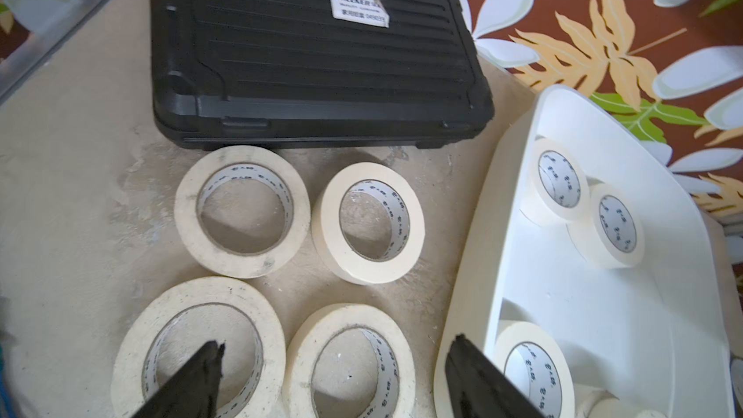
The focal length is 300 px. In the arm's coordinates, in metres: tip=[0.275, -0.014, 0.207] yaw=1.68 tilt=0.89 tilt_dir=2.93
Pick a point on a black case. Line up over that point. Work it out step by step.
Black case: pixel (269, 75)
Going straight down, the gripper lands at: (269, 330)
Gap right in the picture ~ -0.022 m
Gap up in the picture ~ 0.193 m
Picture right, in the arm's axes = (cos(yaw), sin(yaw)) = (cos(1.68), sin(1.68)) = (-0.109, 0.994)
Picture up, in the arm's axes = (-sin(yaw), cos(yaw)) = (-0.994, -0.109)
Move = gap right * picture right + gap up * picture up = -0.022 * (-0.109, 0.994) + 0.193 * (-0.994, -0.109) = (-0.189, -0.043) m
Goal = tip + move = (0.275, -0.014) + (-0.189, -0.043) = (0.086, -0.057) m
Length of the move = sqrt((-0.189)**2 + (-0.043)**2) = 0.194 m
Lined up to begin with (within 0.02 m)? 0.194 >= 0.02, so no
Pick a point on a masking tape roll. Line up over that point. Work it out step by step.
Masking tape roll: pixel (551, 208)
Going straight down, the gripper lands at: (269, 330)
Gap right in the picture ~ 0.355 m
Gap up in the picture ~ 0.129 m
Picture right, in the arm's axes = (cos(yaw), sin(yaw)) = (cos(1.68), sin(1.68)) = (-0.109, 0.994)
Picture up, in the arm's axes = (-sin(yaw), cos(yaw)) = (-0.994, -0.109)
Move = gap right * picture right + gap up * picture up = 0.355 * (-0.109, 0.994) + 0.129 * (-0.994, -0.109) = (-0.167, 0.339) m
Goal = tip + move = (0.275, -0.014) + (-0.167, 0.339) = (0.108, 0.325) m
Length of the move = sqrt((-0.167)**2 + 0.339**2) = 0.378 m
Lined up to begin with (within 0.02 m)? 0.378 >= 0.02, so no
